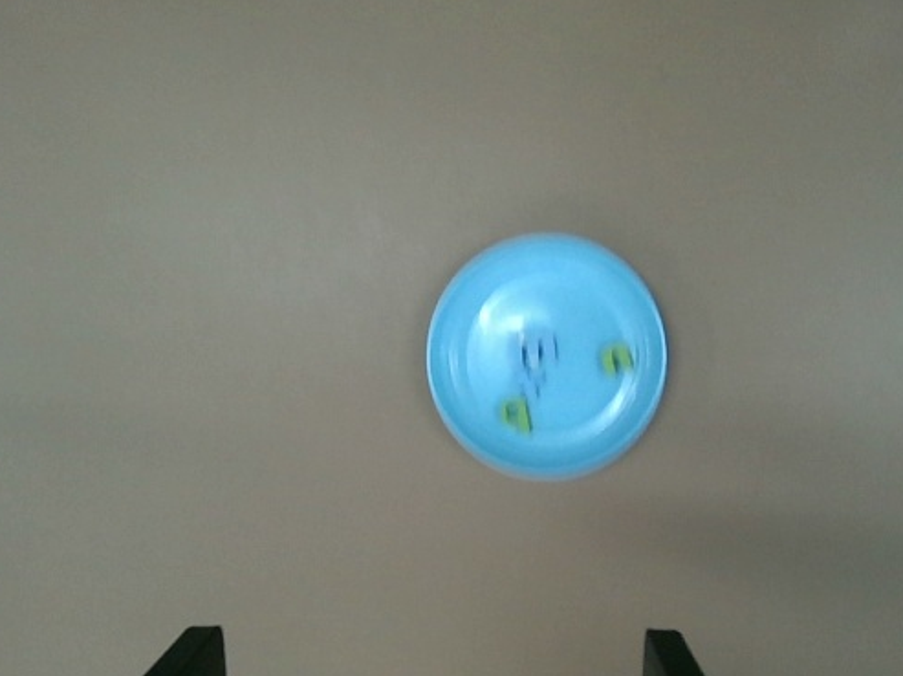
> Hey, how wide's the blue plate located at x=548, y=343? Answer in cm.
I'd say 20.1 centimetres.
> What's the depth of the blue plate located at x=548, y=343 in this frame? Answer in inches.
Somewhere near 24.1 inches.
